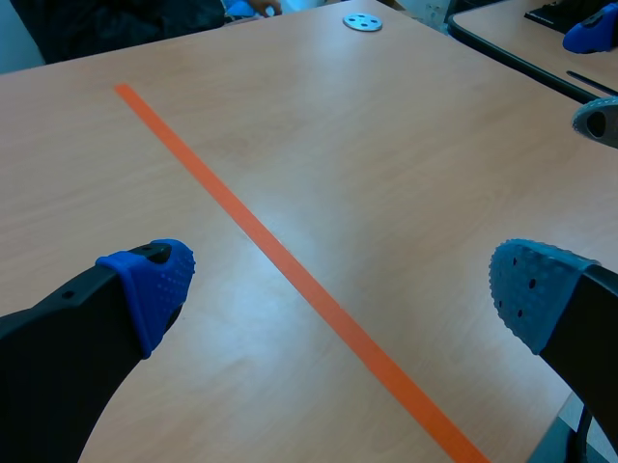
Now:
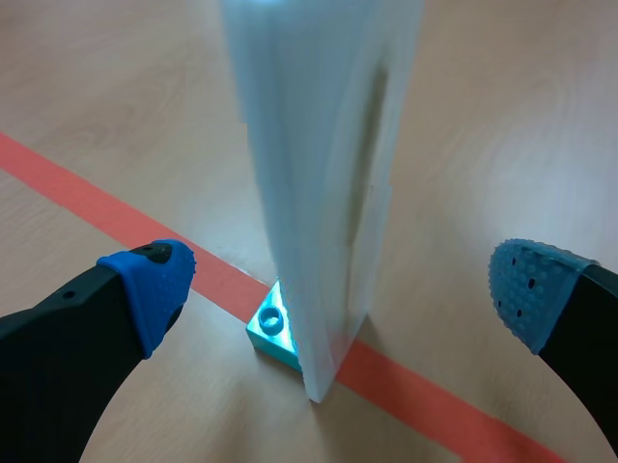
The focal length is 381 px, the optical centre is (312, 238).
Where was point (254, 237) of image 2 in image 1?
[287, 223]
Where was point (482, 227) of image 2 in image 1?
[400, 255]
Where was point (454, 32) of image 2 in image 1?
[439, 151]
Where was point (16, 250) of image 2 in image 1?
[175, 193]
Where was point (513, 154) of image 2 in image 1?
[434, 227]
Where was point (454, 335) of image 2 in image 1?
[363, 294]
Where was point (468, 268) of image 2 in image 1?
[384, 270]
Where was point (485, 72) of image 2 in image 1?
[444, 180]
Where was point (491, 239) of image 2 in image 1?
[401, 261]
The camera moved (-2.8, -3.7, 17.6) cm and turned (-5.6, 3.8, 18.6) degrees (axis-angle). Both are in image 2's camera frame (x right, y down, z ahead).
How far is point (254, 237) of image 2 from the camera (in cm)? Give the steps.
Same point in image 1: (287, 223)
Lens distortion: small
Corrected for the turn = (287, 223) rotated by (5.6, -3.8, -18.6) degrees = (252, 199)
Parallax in y = 199 - 237 = -38 px
Pixels from centre = 199 - 238 = -39 px
Depth = (focal length * move down - pixels from centre * move ahead) / parallax = (381 * (-3.7) - (-39) * 17.6) / (-38) = (-1409.7 - (-686.4)) / (-38) = -723.3 / (-38) = 19.0 cm
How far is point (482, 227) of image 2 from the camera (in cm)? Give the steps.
Same point in image 1: (400, 255)
Lens distortion: small
Corrected for the turn = (400, 255) rotated by (5.6, -3.8, -18.6) degrees = (369, 194)
Parallax in x = 369 - 482 = -113 px
Pixels from centre = 369 - 312 = 57 px
Depth = (focal length * move right - pixels from centre * move ahead) / parallax = (381 * (-2.8) - 57 * 17.6) / (-113) = (-1066.8 - 1003.2) / (-113) = -2070 / (-113) = 18.3 cm
